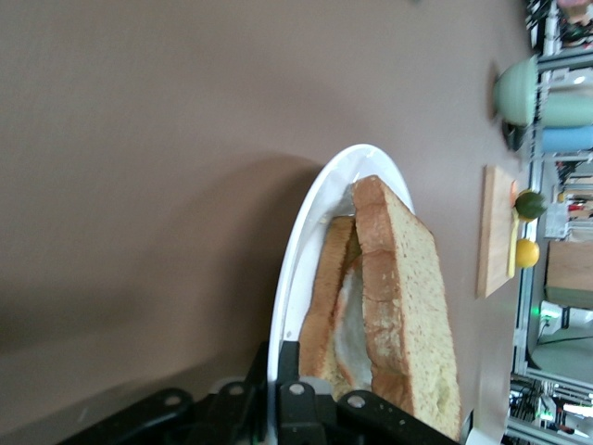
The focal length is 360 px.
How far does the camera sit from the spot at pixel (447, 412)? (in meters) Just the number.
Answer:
0.195
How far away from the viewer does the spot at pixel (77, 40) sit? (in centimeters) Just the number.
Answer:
11.6
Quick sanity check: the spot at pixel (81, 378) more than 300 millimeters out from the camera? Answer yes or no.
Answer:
no
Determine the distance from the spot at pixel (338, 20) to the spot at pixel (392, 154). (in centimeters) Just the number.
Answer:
12.2
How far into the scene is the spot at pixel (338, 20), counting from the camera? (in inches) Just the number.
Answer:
9.3
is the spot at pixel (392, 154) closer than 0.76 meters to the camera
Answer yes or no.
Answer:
yes
